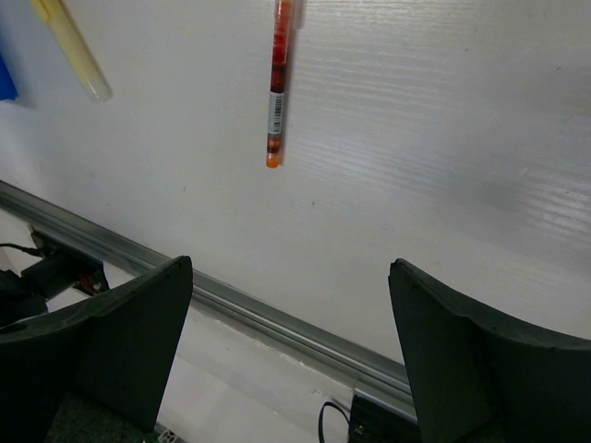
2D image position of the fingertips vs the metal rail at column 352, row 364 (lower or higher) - higher
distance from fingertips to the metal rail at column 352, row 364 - 25.0 cm
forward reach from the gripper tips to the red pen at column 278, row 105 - 13.5 cm
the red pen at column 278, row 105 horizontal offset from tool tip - left: 1.2 cm
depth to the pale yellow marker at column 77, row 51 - 32.5 cm
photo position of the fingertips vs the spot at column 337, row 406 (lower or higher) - higher
